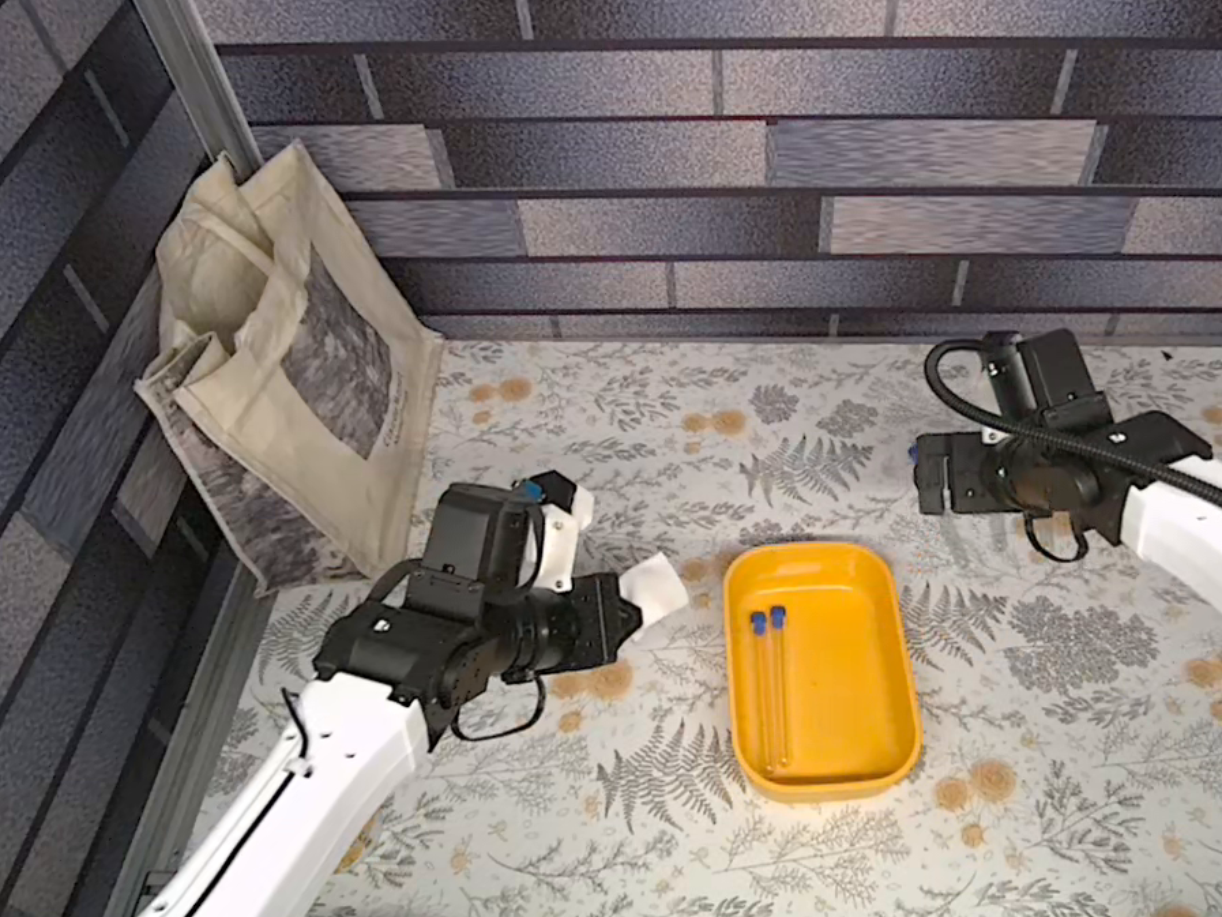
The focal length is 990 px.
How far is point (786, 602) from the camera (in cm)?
100.5
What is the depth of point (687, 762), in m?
0.90
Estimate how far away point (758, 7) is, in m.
0.96
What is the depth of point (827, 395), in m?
1.19
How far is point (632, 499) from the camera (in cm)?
108.7
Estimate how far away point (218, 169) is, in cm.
100.9
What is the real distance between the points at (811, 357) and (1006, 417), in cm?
53.3
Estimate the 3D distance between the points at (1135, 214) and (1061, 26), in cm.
26.5
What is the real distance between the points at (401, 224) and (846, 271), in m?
0.53
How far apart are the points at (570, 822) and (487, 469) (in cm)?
41.7
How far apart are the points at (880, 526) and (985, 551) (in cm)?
11.3
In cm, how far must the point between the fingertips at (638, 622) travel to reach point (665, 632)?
18.5
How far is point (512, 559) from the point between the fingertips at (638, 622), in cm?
18.8
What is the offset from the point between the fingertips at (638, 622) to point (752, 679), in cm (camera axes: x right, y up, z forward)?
9.4, -8.2, 14.2
